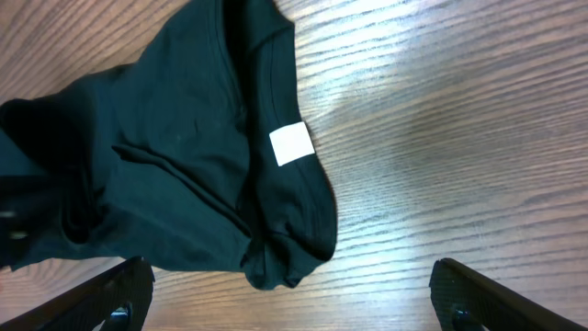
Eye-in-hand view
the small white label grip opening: 3.0 centimetres
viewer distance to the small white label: 23.2 centimetres
